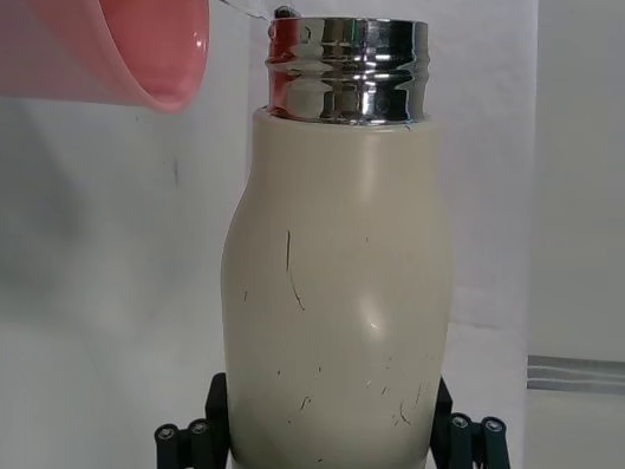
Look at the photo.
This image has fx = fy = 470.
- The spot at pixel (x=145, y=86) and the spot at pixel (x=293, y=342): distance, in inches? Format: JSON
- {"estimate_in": 3.4}
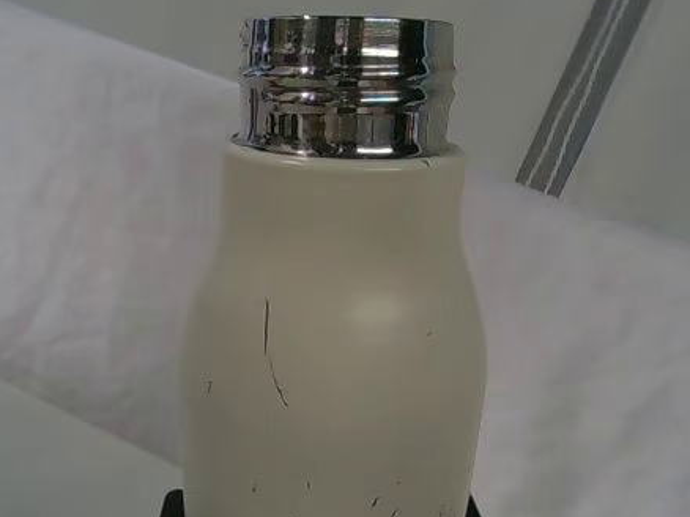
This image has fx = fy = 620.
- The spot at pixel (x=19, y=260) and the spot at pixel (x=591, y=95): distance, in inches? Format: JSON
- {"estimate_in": 24.1}
